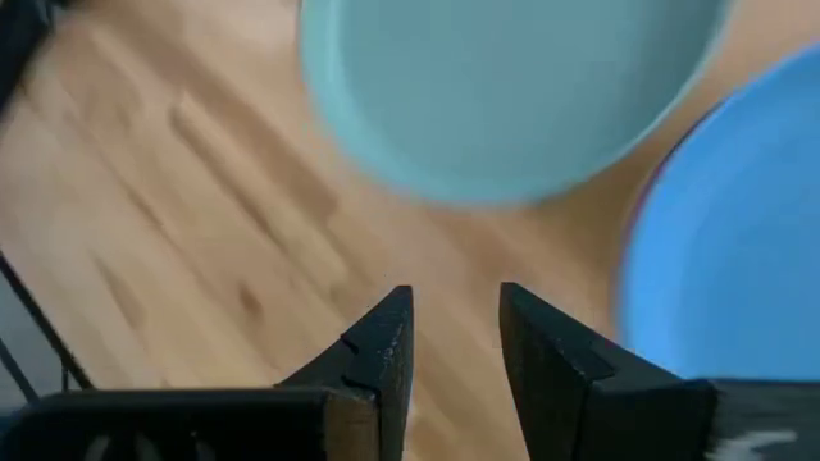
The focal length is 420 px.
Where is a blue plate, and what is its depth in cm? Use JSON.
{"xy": [488, 96], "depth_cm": 20.7}
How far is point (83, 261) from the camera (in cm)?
51.6
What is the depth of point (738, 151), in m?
0.16
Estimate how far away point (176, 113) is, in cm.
46.4
